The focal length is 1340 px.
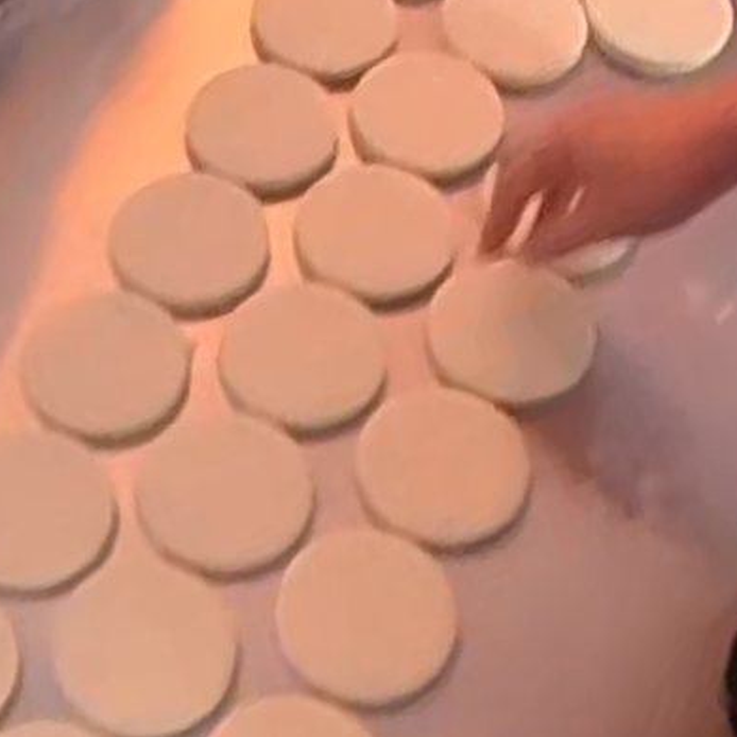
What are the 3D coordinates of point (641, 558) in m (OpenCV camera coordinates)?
(0.151, 0.106, 0.759)

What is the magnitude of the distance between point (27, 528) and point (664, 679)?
35.3cm

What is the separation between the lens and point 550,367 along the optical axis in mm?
833

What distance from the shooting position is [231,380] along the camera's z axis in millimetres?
790

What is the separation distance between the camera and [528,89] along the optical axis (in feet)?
3.061

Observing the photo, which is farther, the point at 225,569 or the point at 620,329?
the point at 620,329

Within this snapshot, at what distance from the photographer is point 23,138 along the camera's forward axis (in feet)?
2.908

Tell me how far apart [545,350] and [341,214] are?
0.152m

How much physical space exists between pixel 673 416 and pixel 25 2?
493 millimetres

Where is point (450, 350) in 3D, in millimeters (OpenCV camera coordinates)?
(49, -10, 825)

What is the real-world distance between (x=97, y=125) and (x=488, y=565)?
38.1cm

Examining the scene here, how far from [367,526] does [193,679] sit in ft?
0.417

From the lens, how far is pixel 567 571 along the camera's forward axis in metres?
0.752

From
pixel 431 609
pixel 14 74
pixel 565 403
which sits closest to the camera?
pixel 431 609

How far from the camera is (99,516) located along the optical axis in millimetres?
731

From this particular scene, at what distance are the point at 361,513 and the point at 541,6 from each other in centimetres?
41.1

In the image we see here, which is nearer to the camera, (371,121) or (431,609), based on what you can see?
(431,609)

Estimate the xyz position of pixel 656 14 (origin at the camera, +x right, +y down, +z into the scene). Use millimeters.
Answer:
(195, -241, 969)

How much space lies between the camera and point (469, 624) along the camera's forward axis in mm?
730

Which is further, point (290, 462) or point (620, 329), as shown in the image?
point (620, 329)

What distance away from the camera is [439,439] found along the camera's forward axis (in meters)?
0.774

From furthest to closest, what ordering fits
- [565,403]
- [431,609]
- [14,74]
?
1. [14,74]
2. [565,403]
3. [431,609]

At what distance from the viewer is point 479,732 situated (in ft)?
2.309
